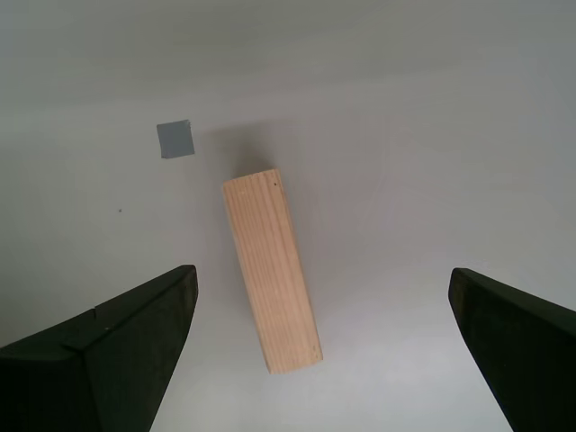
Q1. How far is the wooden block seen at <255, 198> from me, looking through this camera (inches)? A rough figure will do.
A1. 8 in from the camera.

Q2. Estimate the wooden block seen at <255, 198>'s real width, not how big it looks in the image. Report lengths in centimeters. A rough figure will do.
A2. Approximately 3 cm.

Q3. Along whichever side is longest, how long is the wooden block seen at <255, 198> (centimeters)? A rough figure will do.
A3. About 12 cm.

